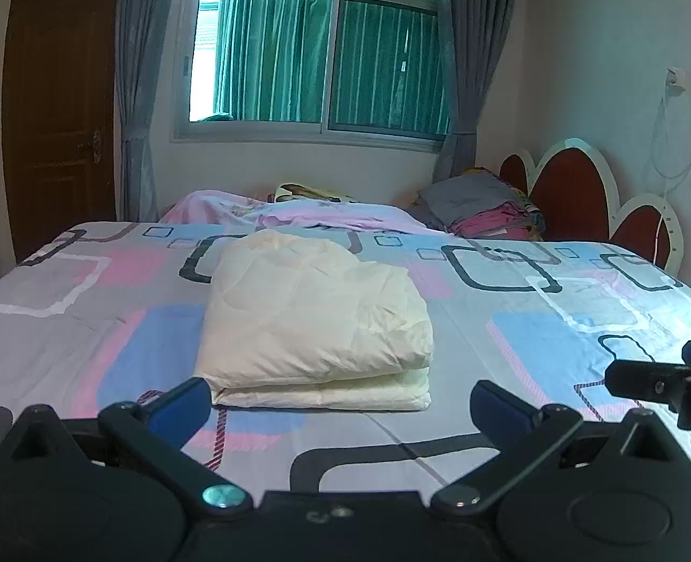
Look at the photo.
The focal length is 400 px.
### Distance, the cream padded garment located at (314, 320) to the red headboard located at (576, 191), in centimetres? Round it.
185 centimetres

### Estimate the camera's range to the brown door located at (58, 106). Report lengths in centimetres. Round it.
176 centimetres

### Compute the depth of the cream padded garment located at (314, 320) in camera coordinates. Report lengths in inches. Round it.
17 inches

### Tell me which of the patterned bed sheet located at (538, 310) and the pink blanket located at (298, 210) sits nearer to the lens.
the patterned bed sheet

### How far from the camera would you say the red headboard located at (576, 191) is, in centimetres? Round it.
176 centimetres

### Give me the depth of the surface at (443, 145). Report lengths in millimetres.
2353 millimetres

